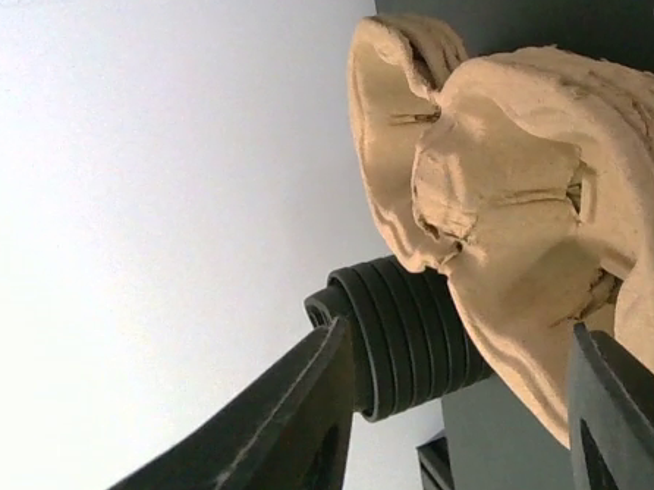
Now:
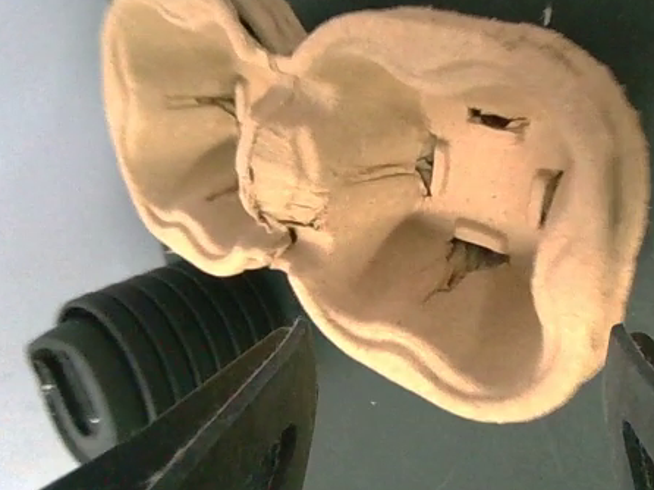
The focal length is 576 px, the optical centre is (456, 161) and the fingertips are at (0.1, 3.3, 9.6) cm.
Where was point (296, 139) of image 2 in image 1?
[447, 164]
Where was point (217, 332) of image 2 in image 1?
[430, 314]
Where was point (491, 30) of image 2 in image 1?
[579, 74]
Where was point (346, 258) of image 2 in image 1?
[499, 273]
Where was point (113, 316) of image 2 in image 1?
[354, 290]
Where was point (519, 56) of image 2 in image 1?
[584, 106]
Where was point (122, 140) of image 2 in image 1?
[361, 149]
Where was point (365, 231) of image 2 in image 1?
[518, 249]
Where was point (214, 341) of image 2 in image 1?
[427, 321]
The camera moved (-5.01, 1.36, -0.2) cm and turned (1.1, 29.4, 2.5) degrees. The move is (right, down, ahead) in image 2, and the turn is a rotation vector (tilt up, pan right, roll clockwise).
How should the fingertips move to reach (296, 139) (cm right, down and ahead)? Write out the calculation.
In image 1: (447, 164)
Lens distortion: small
With the camera's turn undone = (447, 164) rotated by (-1.1, -29.4, -2.5) degrees = (120, 184)
Parallax in x = 120 - 296 = -176 px
Pixels from centre = 120 - 456 = -336 px
Depth = (focal length × move right - pixels from centre × move ahead) / parallax = (576 × (-5.01) - (-336) × (-0.2)) / (-176) = (-2885.76 - 67.2) / (-176) = -2952.96 / (-176) = 16.8 cm
Right of the camera = (x - centre x) × depth / focal length = (296 - 456) × 16.8 / 576 = -4.7 cm
Down from the camera = (y - centre y) × depth / focal length = (139 - 161) × 16.8 / 576 = -0.6 cm
Offset = (right, down, depth) - fingertips = (-4.7, -0.6, 16.8) - (0.1, 3.3, 9.6) = (-4.8, -3.9, 7.2) cm
Between the fingers? no
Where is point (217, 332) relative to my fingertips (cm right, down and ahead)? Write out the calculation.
In image 1: (430, 314)
Lens distortion: small
With the camera's turn undone = (430, 314) rotated by (-1.1, -29.4, -2.5) degrees = (104, 363)
Parallax in x = 104 - 217 = -113 px
Pixels from centre = 104 - 456 = -352 px
Depth = (focal length × move right - pixels from centre × move ahead) / parallax = (576 × (-5.01) - (-352) × (-0.2)) / (-113) = (-2885.76 - 70.4) / (-113) = -2956.16 / (-113) = 26.2 cm
Right of the camera = (x - centre x) × depth / focal length = (217 - 456) × 26.2 / 576 = -10.9 cm
Down from the camera = (y - centre y) × depth / focal length = (332 - 161) × 26.2 / 576 = 7.8 cm
Offset = (right, down, depth) - fingertips = (-10.9, 7.8, 26.2) - (0.1, 3.3, 9.6) = (-11.0, 4.5, 16.6) cm
Between the fingers? no
